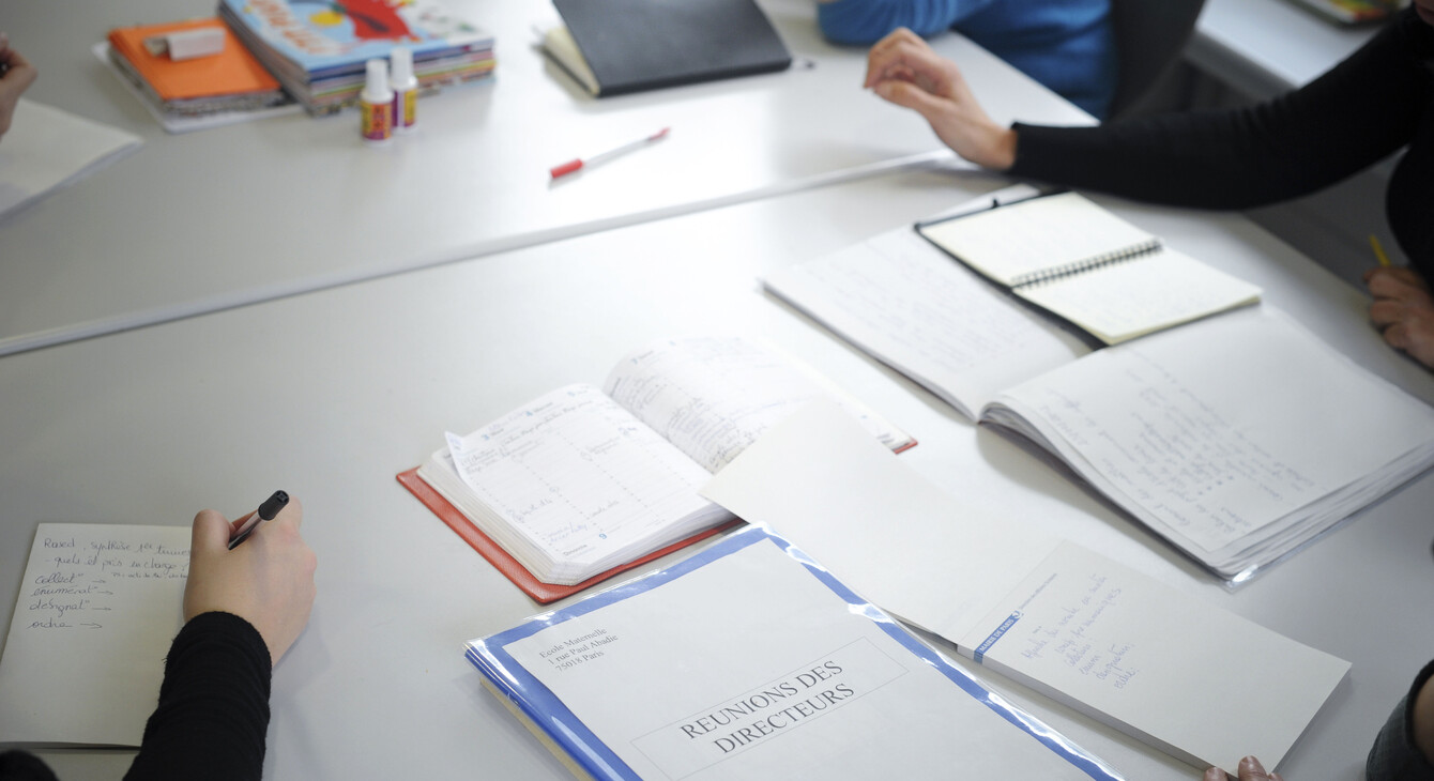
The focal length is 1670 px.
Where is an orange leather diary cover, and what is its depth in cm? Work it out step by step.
Location: (510, 562)
Endpoints: (399, 481), (741, 522)
Span in pixels = sqrt((741 - 399)**2 + (522 - 481)**2) = 344 px
Real span ~ 17.1 cm
Depth = focal length * real span / span in pixels = 1670 * 17.1 / 344 = 83.0 cm
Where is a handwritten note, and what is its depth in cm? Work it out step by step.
Location: (1154, 659)
Endpoints: (992, 608), (1316, 708)
Span in pixels = sqrt((1316 - 992)**2 + (708 - 608)**2) = 339 px
Real span ~ 16.4 cm
Depth = focal length * real span / span in pixels = 1670 * 16.4 / 339 = 80.8 cm
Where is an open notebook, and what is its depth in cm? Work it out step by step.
Location: (625, 453)
Endpoints: (449, 522), (823, 380)
Span in pixels = sqrt((823 - 449)**2 + (522 - 380)**2) = 400 px
Real span ~ 21.1 cm
Depth = focal length * real span / span in pixels = 1670 * 21.1 / 400 = 88.1 cm
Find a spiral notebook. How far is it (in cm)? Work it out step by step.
Location: (1088, 266)
Endpoints: (919, 224), (1255, 301)
Span in pixels = sqrt((1255 - 919)**2 + (301 - 224)**2) = 345 px
Real span ~ 22.5 cm
Depth = focal length * real span / span in pixels = 1670 * 22.5 / 345 = 108.9 cm
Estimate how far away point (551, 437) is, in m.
0.89
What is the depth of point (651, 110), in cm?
123.7
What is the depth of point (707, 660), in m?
0.76
